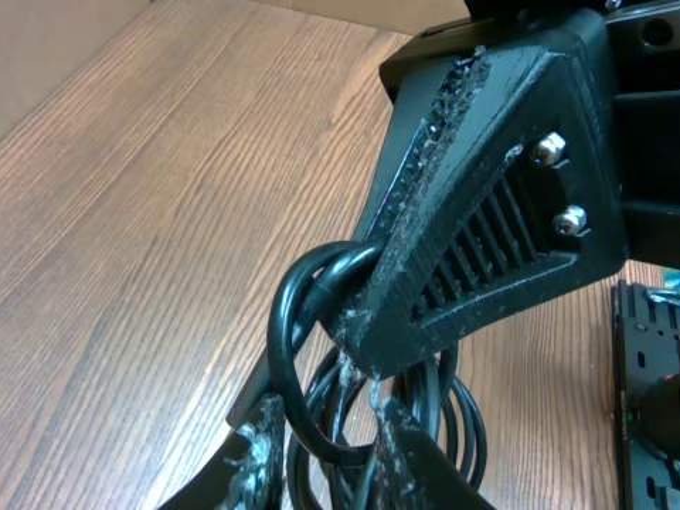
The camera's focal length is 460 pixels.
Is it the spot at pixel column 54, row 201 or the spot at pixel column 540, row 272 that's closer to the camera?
The spot at pixel column 540, row 272.
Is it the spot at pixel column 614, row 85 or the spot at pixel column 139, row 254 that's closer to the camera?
The spot at pixel column 614, row 85.
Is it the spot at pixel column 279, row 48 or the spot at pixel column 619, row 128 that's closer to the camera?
The spot at pixel column 619, row 128.
